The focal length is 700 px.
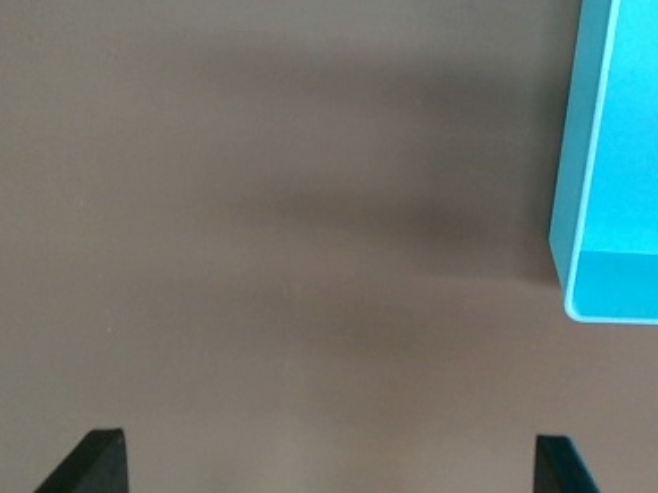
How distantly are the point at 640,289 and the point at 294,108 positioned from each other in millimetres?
288

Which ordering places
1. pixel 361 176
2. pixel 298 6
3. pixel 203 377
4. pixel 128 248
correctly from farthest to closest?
pixel 203 377
pixel 128 248
pixel 361 176
pixel 298 6

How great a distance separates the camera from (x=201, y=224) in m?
0.570

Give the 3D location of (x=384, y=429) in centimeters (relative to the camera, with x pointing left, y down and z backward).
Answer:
(-5.1, 16.4, -63.6)

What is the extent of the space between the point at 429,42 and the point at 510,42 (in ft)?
0.194

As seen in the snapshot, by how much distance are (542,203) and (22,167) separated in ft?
1.352

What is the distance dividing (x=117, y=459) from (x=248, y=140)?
40.5 cm

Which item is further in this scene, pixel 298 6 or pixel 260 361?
pixel 260 361

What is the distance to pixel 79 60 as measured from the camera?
524 mm

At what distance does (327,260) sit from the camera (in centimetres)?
57.3

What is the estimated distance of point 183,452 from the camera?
0.663 meters

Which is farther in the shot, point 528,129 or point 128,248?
point 128,248

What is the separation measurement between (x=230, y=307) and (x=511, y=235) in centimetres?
24.2

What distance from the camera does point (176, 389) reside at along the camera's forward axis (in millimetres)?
636

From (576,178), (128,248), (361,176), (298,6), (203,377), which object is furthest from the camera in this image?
(203,377)

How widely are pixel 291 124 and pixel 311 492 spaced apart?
353 mm

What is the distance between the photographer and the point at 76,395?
647 mm

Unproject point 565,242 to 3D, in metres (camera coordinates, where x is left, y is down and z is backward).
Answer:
(-0.167, -0.002, -0.478)

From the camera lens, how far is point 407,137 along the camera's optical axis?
525mm

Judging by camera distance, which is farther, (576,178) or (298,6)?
(298,6)

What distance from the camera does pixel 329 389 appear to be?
0.623 meters

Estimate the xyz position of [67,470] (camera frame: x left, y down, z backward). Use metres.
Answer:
(0.049, 0.042, -0.137)

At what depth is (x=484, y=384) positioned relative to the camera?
608 millimetres
